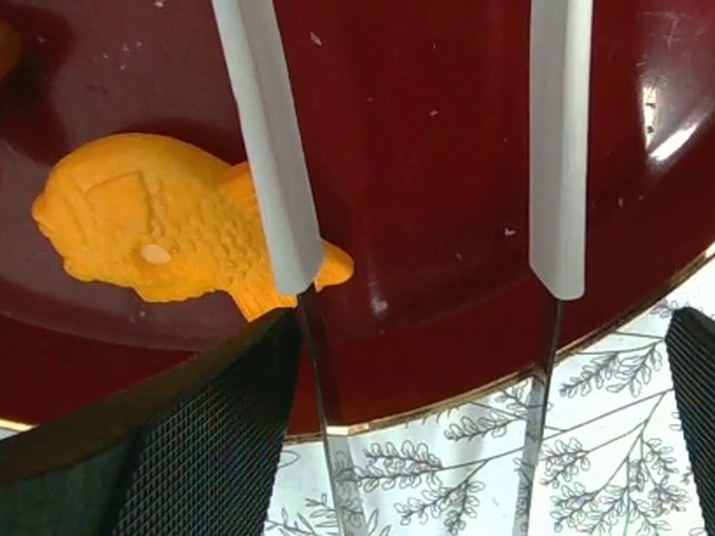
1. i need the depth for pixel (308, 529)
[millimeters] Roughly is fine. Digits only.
208
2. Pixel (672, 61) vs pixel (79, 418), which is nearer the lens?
pixel (79, 418)
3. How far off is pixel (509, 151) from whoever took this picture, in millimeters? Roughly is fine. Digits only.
158
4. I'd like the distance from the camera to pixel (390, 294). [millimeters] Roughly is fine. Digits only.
175
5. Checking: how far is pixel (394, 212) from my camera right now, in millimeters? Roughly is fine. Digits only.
168
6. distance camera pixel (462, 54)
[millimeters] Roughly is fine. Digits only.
153
